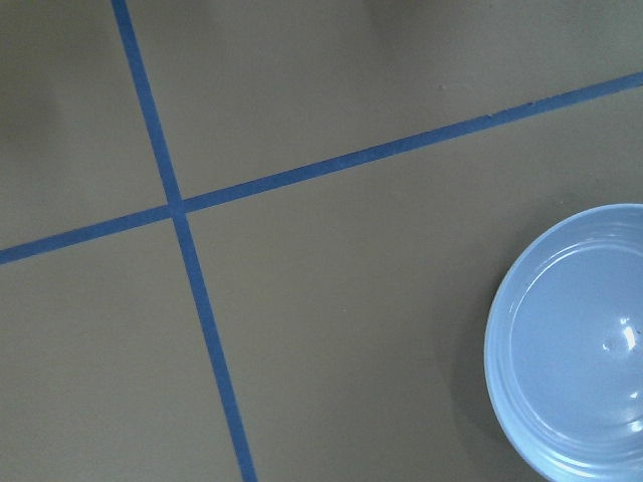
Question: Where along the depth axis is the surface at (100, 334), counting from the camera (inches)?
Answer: It's roughly 12.5 in from the lens.

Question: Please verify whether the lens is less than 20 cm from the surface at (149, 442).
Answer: No.

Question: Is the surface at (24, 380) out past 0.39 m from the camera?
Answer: No.

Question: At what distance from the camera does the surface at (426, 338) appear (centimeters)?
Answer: 32.8 cm or so.

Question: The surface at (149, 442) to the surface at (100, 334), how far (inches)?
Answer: Approximately 3.2 in.

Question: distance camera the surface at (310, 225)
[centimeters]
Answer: About 32.3 cm from the camera.

